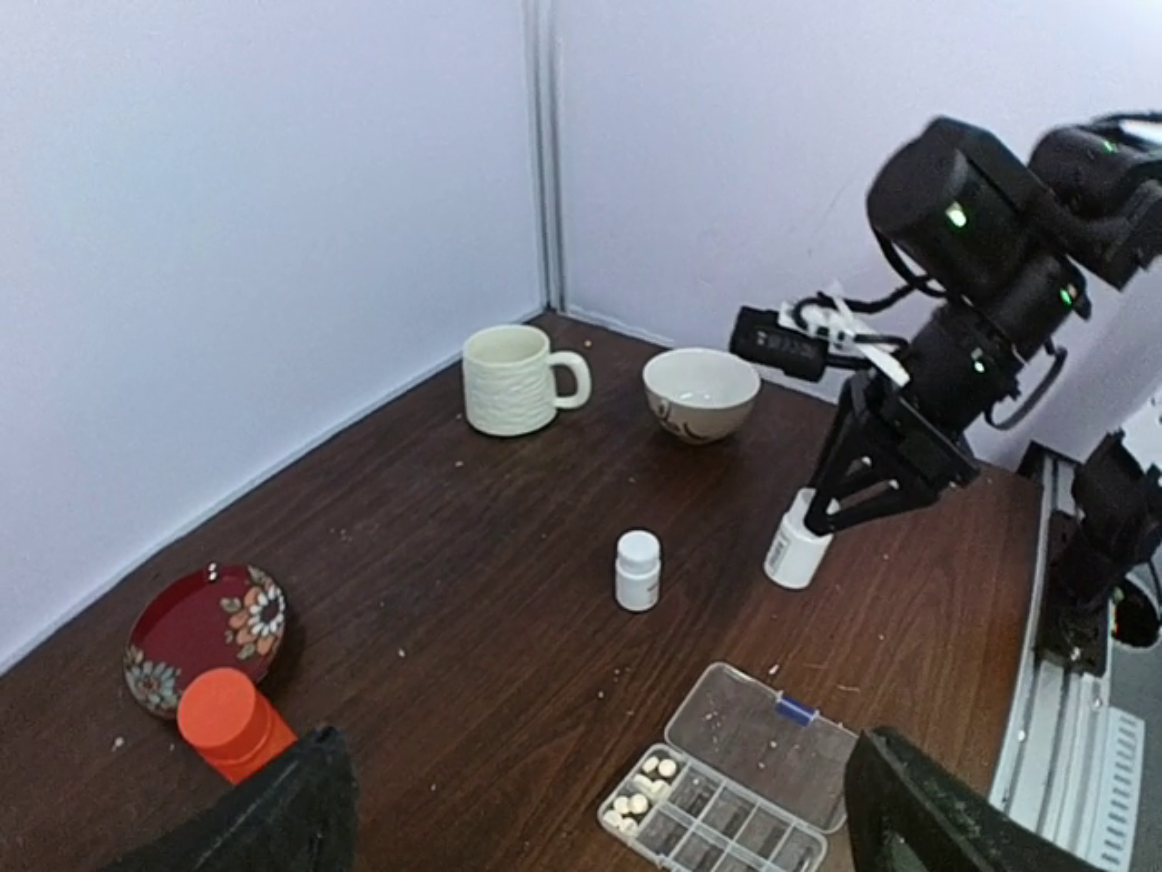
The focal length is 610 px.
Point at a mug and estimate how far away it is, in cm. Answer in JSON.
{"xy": [511, 386], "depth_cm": 60.2}
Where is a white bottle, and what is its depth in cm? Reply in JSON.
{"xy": [640, 549], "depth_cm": 43.0}
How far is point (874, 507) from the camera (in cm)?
31.6
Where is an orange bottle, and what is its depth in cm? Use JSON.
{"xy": [231, 725], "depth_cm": 26.1}
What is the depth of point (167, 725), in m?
0.356
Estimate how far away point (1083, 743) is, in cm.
32.0
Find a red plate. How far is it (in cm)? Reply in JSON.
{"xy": [220, 616], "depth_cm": 43.4}
